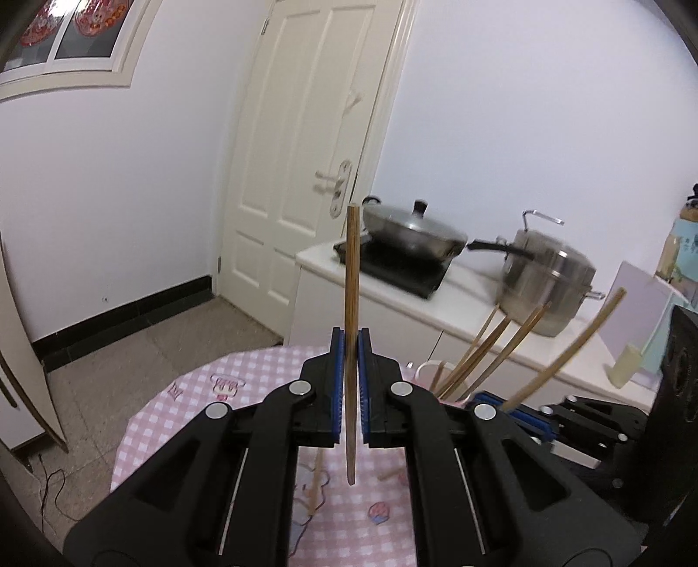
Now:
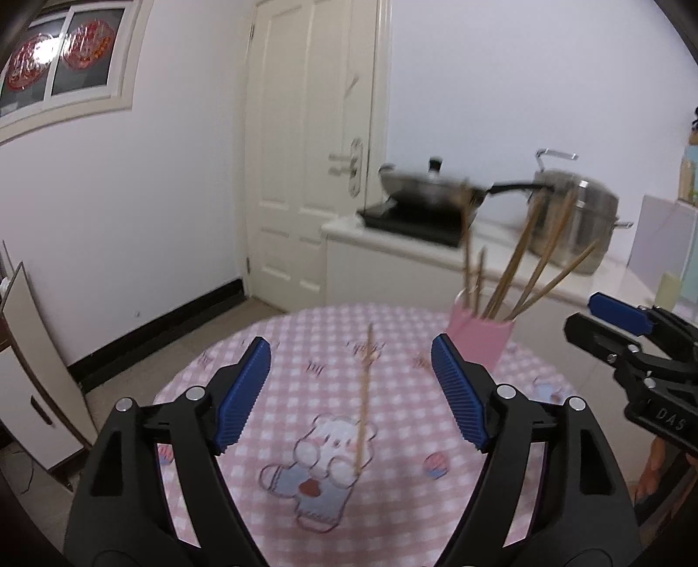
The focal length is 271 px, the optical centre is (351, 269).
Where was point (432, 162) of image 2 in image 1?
[417, 203]
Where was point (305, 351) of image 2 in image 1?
hidden
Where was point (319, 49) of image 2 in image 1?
[328, 60]
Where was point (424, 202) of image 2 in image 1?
[402, 247]
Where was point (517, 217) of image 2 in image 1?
[492, 266]
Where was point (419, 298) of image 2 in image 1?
[383, 341]
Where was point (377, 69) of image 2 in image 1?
[381, 93]
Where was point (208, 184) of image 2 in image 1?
[192, 177]
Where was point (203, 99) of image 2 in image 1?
[202, 89]
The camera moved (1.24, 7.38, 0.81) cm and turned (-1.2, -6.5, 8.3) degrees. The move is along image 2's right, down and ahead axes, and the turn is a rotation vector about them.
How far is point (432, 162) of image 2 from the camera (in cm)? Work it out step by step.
In image 1: (417, 203)
Lens distortion: too large to triangulate
Estimated depth ≈ 70.6 cm
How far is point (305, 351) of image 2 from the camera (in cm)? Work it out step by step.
In image 1: hidden, so can't triangulate
Estimated depth ≈ 35.7 cm
